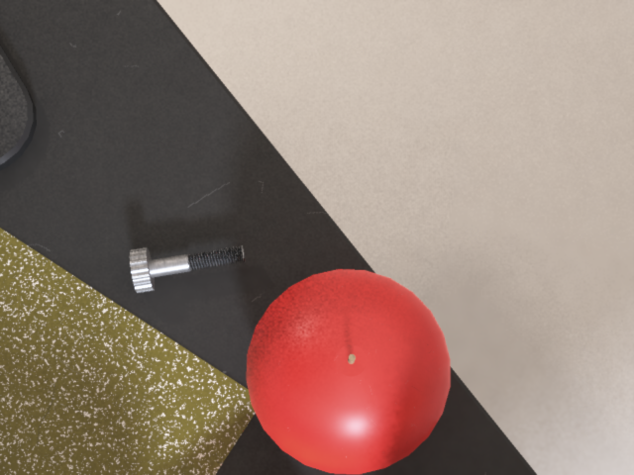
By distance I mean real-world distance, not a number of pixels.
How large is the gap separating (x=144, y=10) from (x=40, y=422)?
197 millimetres

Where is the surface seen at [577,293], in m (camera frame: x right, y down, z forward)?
(0.328, 0.071, 1.337)

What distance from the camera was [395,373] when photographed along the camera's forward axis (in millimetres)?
392

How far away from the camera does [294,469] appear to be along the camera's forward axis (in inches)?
17.96

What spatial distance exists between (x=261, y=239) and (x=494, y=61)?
3.252 ft

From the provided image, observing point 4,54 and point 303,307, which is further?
point 4,54

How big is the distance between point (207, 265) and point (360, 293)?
89 millimetres

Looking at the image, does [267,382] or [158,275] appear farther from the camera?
[158,275]

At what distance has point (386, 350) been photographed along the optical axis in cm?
39.4

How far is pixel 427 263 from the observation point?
1345 mm

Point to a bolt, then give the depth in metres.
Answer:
(175, 264), 0.462 metres

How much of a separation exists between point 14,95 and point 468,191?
0.94 metres

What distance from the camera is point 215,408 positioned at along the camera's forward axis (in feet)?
1.51

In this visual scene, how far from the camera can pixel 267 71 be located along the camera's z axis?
1402mm

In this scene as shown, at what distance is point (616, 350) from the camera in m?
1.32

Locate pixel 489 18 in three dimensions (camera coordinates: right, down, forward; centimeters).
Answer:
(23.2, -29.4, 141.9)

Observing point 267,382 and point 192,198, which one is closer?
point 267,382

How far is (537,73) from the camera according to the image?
1402 millimetres
